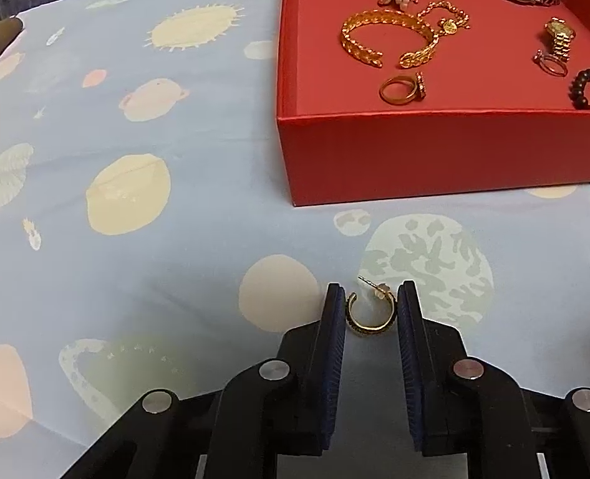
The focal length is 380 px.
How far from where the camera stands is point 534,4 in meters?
0.23

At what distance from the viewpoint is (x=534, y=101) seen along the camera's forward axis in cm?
17.6

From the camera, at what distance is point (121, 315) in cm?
14.2

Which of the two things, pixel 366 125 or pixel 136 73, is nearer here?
pixel 366 125

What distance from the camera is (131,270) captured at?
0.15m

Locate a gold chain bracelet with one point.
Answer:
[378, 38]

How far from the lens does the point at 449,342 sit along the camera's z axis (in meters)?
0.09

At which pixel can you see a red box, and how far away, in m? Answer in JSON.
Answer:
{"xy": [489, 151], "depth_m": 0.127}

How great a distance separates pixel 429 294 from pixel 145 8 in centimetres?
29.5

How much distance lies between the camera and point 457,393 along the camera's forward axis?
71 mm

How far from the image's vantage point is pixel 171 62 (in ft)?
0.70

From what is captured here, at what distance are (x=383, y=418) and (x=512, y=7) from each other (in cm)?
29.8

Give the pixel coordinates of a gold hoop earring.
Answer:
[370, 319]

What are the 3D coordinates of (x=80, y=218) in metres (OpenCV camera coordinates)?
(-0.104, -0.007, 0.165)

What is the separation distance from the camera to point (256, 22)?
0.749 ft

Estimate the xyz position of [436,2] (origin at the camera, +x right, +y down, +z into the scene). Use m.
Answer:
(0.095, -0.170, 0.225)

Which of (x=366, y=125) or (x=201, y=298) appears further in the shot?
(x=201, y=298)

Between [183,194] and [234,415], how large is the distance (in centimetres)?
11.5

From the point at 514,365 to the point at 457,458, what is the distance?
40 mm

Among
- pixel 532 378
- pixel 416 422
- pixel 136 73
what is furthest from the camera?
pixel 136 73
